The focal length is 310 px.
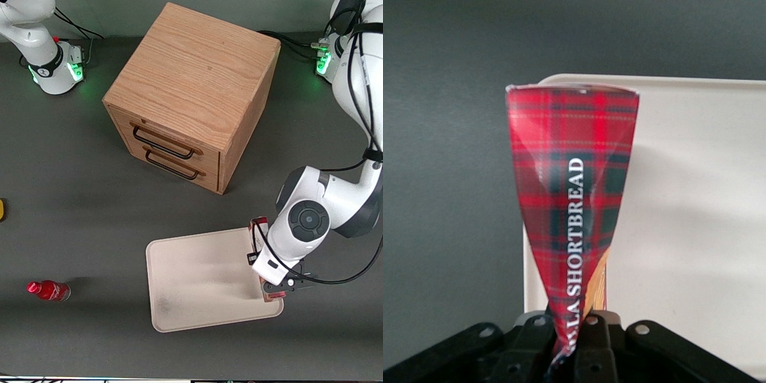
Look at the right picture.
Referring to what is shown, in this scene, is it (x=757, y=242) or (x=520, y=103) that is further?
(x=757, y=242)

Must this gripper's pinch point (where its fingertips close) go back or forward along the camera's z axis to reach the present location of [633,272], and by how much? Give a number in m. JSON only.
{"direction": "forward", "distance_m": 0.109}

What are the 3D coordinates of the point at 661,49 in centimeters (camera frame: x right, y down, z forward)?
(7.3, -12.0, 25.8)

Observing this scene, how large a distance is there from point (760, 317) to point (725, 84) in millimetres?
215

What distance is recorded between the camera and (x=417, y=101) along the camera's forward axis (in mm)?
265

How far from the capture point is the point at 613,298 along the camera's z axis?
10.79 inches

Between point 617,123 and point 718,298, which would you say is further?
point 718,298

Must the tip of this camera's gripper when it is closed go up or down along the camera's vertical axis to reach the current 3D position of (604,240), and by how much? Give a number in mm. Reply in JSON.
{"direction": "up", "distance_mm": 38}

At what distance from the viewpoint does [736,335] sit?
277 millimetres

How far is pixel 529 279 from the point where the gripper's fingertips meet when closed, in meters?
0.115

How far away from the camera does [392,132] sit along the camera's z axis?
0.267m

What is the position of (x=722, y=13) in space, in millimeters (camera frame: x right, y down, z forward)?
(126, -151, 255)

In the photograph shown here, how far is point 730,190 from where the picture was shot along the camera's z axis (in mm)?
266

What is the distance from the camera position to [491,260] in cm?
27.6

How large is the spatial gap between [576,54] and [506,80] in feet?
0.205

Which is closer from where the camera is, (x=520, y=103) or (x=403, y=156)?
(x=520, y=103)

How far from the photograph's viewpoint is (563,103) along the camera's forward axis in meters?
0.096

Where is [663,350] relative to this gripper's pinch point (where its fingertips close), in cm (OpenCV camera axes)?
(3.0, -0.4, -6.8)

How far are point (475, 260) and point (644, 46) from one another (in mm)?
234

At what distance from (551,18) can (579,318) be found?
0.796 feet

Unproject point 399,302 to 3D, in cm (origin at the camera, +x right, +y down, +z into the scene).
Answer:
(-15.3, 9.7, 28.0)

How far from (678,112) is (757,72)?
7.8 cm

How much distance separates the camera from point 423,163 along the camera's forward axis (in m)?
0.269

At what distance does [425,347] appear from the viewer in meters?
0.283

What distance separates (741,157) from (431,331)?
316 millimetres
